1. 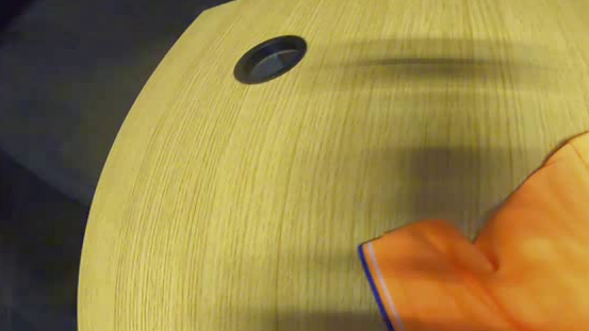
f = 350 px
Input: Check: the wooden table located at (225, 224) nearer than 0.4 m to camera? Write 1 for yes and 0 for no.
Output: 1
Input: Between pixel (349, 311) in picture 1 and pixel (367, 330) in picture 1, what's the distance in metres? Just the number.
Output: 0.013
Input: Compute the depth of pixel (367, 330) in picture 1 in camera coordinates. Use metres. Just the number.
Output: 0.132
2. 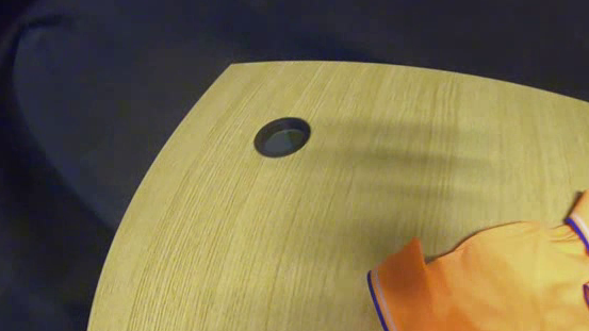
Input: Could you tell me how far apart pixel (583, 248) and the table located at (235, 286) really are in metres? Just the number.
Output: 0.283
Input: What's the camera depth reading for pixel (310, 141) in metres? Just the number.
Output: 0.344
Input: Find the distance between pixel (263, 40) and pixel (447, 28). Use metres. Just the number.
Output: 0.227
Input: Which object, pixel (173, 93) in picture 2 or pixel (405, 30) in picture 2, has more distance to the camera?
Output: pixel (173, 93) in picture 2
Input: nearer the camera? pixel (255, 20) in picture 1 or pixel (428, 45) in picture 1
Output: pixel (428, 45) in picture 1
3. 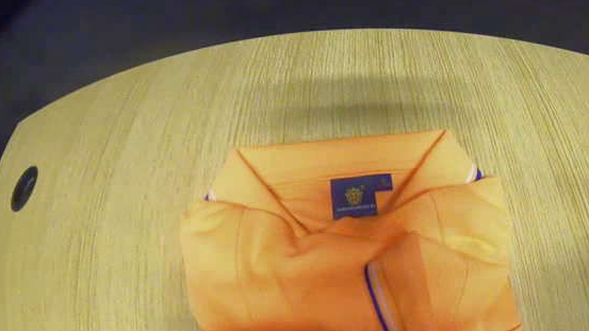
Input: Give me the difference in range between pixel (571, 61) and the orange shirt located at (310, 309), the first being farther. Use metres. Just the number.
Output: 0.111
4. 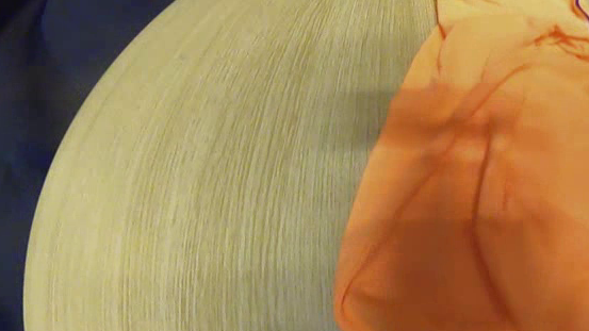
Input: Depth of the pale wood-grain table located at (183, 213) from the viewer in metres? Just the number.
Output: 0.224
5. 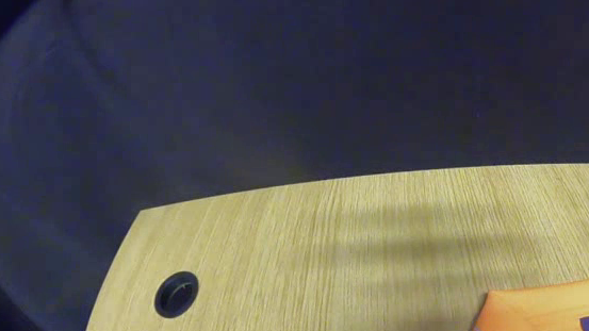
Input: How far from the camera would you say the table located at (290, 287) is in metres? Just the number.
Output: 0.293
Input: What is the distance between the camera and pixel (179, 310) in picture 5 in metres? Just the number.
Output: 0.319
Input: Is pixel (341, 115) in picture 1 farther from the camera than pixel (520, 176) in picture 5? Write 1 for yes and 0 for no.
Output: 0
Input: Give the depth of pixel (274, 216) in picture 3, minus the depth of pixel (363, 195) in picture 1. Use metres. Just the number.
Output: 0.054
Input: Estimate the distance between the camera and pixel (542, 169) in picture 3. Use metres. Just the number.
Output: 0.214
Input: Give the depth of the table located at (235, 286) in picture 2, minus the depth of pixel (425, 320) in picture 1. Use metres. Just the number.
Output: 0.137
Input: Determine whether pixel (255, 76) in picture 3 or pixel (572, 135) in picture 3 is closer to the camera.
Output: pixel (572, 135) in picture 3
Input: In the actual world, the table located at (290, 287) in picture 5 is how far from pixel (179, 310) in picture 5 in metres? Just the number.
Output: 0.132
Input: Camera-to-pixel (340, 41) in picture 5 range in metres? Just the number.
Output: 0.295
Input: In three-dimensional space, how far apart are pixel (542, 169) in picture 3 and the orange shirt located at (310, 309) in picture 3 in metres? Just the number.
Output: 0.210
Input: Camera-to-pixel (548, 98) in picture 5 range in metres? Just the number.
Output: 0.276
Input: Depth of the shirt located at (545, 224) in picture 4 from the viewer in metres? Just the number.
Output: 0.137
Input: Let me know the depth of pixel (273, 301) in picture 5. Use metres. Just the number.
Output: 0.286
